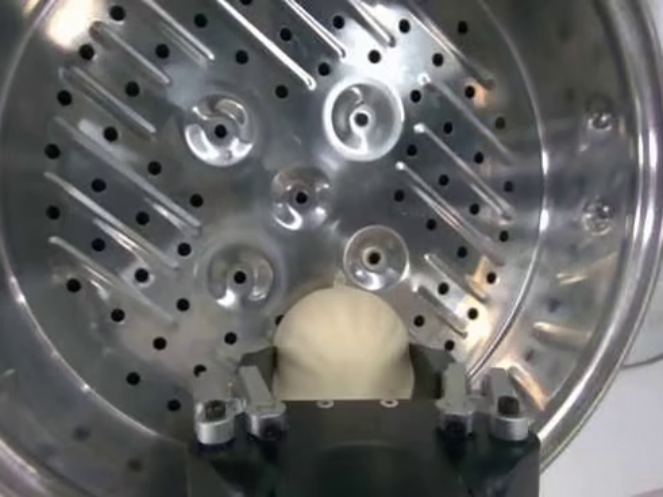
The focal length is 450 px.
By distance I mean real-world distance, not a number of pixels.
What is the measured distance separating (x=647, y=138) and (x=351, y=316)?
15.3 centimetres

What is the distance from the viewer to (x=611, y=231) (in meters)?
0.210

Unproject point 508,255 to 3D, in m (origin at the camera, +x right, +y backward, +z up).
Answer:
(0.102, -0.257, -0.004)

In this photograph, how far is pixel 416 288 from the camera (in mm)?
248

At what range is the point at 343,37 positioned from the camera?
8.90 inches

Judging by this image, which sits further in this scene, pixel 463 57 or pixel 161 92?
pixel 463 57

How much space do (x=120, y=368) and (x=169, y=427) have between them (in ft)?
0.133

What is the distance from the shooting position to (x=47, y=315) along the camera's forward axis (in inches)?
8.29

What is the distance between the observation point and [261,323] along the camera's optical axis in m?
0.235

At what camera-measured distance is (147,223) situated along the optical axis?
22.0 centimetres

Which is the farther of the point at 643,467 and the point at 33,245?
the point at 643,467

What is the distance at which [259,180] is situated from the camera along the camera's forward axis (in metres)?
0.226

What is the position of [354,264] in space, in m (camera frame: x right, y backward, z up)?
(0.012, -0.241, -0.008)

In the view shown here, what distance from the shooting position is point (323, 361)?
0.220 m

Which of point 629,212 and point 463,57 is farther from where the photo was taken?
point 463,57

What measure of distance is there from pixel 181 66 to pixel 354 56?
86mm

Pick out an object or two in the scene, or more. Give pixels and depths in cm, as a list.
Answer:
- tray (297, 189): 23.1 cm

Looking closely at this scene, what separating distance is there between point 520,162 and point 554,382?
0.395 ft
